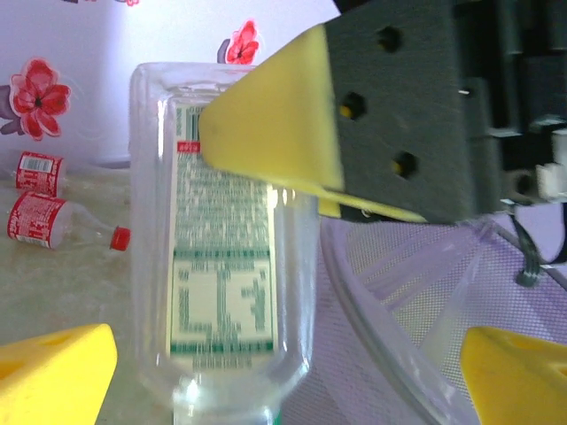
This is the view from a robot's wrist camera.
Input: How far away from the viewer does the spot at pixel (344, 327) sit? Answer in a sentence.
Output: The photo places the spot at pixel (344, 327) at a depth of 19.0cm.
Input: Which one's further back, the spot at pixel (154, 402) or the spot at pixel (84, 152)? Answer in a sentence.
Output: Of the spot at pixel (154, 402) and the spot at pixel (84, 152), the one farther from the camera is the spot at pixel (84, 152).
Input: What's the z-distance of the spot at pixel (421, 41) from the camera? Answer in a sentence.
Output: The spot at pixel (421, 41) lies at roughly 8.0cm from the camera.
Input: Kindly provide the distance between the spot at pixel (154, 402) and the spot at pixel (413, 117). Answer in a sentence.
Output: The distance of the spot at pixel (154, 402) from the spot at pixel (413, 117) is about 39.4cm.
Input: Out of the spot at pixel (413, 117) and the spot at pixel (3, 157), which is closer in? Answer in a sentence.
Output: Out of the spot at pixel (413, 117) and the spot at pixel (3, 157), closest to the camera is the spot at pixel (413, 117).
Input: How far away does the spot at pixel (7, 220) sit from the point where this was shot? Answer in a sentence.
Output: The photo places the spot at pixel (7, 220) at a depth of 44.2cm.
